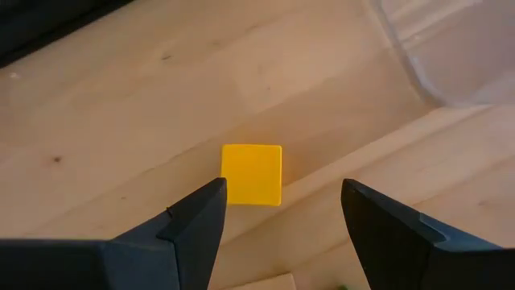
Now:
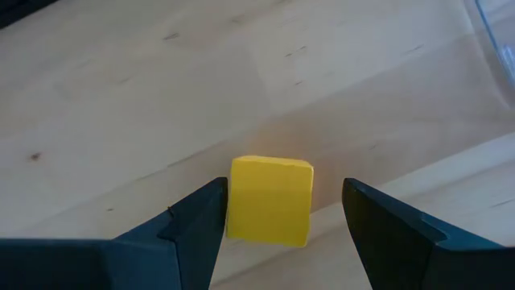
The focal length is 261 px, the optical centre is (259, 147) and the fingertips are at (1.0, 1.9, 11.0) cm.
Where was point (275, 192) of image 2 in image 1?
[255, 168]
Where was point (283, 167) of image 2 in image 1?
[260, 150]
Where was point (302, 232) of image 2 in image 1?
[276, 194]
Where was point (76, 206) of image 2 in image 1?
[93, 198]
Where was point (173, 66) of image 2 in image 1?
[168, 81]
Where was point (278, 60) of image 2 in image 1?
[251, 73]
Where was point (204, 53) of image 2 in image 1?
[193, 70]
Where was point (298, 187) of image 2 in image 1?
[272, 163]
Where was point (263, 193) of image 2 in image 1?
[247, 170]
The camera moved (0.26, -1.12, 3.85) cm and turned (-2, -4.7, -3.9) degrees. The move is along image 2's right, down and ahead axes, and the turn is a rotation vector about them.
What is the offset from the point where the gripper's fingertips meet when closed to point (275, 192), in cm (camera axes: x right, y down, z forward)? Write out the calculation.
Match in image 1: (255, 168)
Lens distortion: small
Without the rotation = (255, 168) rotated by (2, 4.7, 3.9) degrees = (275, 159)
Disparity in y = 159 - 192 = -33 px
Pixels from centre = 159 - 147 = 12 px
Depth = (focal length × move down - pixels from centre × move ahead) / disparity = (261 × (-1.12) - 12 × 3.85) / (-33) = (-292.32 - 46.2) / (-33) = -338.52 / (-33) = 10.3 cm
Right of the camera = (x - centre x) × depth / focal length = (275 - 259) × 10.3 / 261 = 0.6 cm
Down from the camera = (y - centre y) × depth / focal length = (192 - 147) × 10.3 / 261 = 1.8 cm
Offset = (right, down, depth) - fingertips = (0.6, 1.8, 10.3) - (1.0, 1.9, 11.0) = (-0.4, -0.1, -0.7) cm
Would closing now pinch that exact spot? yes
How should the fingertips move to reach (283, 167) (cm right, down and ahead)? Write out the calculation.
Match in image 1: (260, 150)
Lens distortion: small
Without the rotation = (260, 150) rotated by (2, 4.7, 3.9) degrees = (282, 142)
Disparity in y = 142 - 167 = -25 px
Pixels from centre = 142 - 147 = -5 px
Depth = (focal length × move down - pixels from centre × move ahead) / disparity = (261 × (-1.12) - (-5) × 3.85) / (-25) = (-292.32 - (-19.25)) / (-25) = -273.07 / (-25) = 10.9 cm
Right of the camera = (x - centre x) × depth / focal length = (283 - 259) × 10.9 / 261 = 1.0 cm
Down from the camera = (y - centre y) × depth / focal length = (167 - 147) × 10.9 / 261 = 0.8 cm
Offset = (right, down, depth) - fingertips = (1.0, 0.8, 10.9) - (1.0, 1.9, 11.0) = (0.0, -1.1, -0.1) cm
Would closing now pinch that exact spot? maybe
